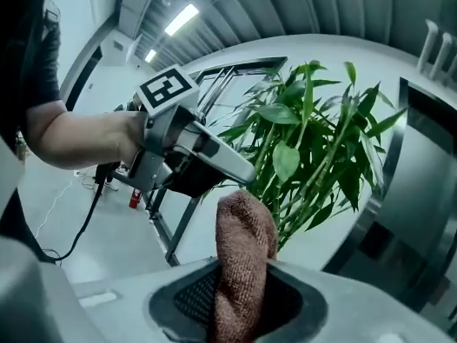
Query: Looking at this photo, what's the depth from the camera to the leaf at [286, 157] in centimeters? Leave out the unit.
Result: 26.7
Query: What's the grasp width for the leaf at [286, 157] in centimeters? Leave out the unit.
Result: 5.7
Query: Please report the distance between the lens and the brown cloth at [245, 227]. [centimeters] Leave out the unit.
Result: 9.1
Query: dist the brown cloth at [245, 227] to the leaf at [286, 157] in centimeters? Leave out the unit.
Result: 22.1
